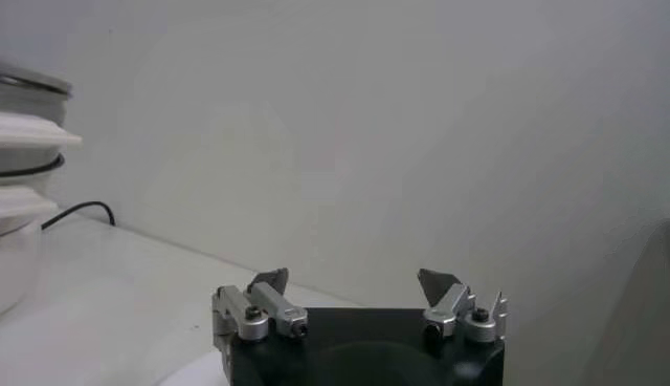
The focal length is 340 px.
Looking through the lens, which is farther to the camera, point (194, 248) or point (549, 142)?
point (194, 248)

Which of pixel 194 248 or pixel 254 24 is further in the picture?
pixel 194 248

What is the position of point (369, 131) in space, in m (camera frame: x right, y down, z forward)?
(0.047, -0.097, 0.531)

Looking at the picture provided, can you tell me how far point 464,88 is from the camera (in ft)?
1.65

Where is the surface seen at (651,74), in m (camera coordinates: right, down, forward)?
(0.427, -0.163, 0.465)

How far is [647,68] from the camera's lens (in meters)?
0.46

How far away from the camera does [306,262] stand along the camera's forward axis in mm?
570

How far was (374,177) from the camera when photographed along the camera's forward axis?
53.8cm

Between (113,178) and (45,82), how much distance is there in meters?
0.36

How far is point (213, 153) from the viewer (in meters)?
0.57

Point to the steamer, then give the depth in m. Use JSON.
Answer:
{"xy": [26, 136], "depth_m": 0.245}

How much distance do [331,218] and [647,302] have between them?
1.596 ft

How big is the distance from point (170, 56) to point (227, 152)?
191 millimetres

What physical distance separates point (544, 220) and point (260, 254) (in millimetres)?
451

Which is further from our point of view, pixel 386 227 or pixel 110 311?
pixel 386 227

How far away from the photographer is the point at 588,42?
47.0 centimetres

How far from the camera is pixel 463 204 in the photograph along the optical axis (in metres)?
0.52

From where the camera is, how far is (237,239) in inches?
23.00
